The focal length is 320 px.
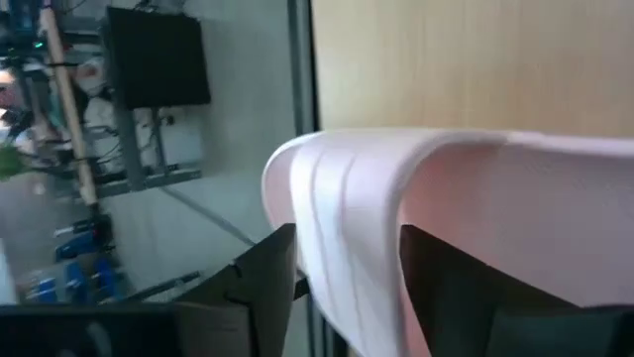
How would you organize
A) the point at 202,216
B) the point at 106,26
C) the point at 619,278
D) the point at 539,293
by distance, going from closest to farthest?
the point at 539,293 → the point at 619,278 → the point at 106,26 → the point at 202,216

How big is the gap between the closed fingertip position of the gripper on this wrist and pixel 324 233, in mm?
12

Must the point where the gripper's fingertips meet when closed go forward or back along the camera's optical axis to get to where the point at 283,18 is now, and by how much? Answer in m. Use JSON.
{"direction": "forward", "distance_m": 1.478}

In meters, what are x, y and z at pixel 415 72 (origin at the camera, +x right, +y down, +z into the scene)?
(0.042, -0.048, 0.141)

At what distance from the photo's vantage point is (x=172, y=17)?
2028mm

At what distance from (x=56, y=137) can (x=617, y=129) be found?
2875 mm

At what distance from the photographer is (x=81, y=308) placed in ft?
0.117

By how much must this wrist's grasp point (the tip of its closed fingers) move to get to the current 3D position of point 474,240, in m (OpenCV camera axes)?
(0.056, 0.006, 0.027)

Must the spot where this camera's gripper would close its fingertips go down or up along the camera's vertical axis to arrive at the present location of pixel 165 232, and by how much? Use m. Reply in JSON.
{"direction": "down", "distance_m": 0.567}

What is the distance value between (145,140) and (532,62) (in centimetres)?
284.3

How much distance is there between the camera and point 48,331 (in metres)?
0.036

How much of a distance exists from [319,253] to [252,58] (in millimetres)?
1925

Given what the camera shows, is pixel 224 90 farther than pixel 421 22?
Yes

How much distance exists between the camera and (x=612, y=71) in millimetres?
94

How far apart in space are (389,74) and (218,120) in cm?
231.0

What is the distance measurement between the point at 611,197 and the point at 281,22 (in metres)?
1.731

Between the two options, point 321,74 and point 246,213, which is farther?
point 246,213

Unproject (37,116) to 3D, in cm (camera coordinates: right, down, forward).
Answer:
(-193.6, -44.4, 217.3)

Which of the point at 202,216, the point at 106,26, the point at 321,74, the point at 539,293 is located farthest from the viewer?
the point at 202,216

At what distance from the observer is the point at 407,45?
0.142m

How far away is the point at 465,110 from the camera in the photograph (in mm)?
128

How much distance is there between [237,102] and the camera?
2.064 m

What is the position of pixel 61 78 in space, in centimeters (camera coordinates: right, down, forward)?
(-166.9, -66.3, 205.3)

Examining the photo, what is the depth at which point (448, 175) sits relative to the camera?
0.139 meters

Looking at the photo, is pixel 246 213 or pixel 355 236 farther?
pixel 246 213

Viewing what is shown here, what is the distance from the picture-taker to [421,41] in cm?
13.6

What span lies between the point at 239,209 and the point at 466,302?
234.5 cm
